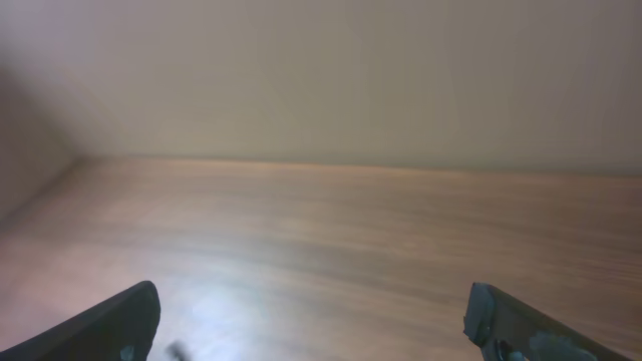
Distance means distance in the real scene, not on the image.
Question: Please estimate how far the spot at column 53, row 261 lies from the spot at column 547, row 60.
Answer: 89.2 cm

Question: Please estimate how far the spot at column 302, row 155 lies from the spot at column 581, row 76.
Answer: 45.1 cm

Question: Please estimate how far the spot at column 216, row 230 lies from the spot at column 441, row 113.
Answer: 42.7 cm

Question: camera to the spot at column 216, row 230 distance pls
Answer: 58.4 cm

